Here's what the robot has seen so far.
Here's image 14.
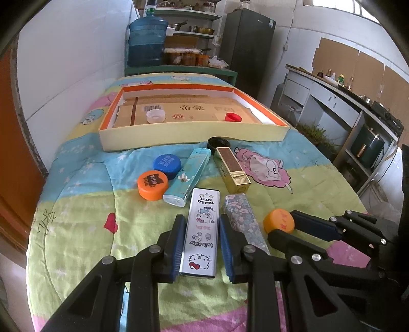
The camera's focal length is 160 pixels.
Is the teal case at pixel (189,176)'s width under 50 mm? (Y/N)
Y
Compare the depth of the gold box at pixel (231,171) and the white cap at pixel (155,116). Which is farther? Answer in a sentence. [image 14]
When the gold box at pixel (231,171) and the white cap at pixel (155,116) are compared by camera distance, the farther is the white cap.
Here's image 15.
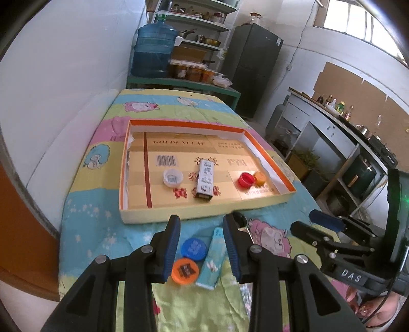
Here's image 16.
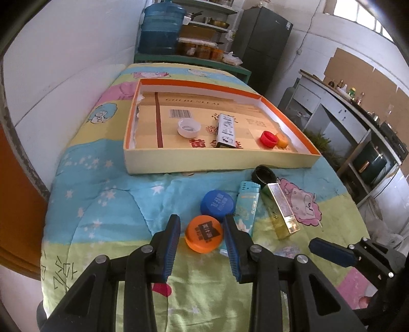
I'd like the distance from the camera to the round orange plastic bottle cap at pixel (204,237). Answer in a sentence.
The round orange plastic bottle cap at pixel (204,237) appears at a camera distance of 112 mm.
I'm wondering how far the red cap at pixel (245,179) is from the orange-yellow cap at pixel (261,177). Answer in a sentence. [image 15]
A string stretched from the orange-yellow cap at pixel (261,177) to the red cap at pixel (245,179) would measure 34 mm.
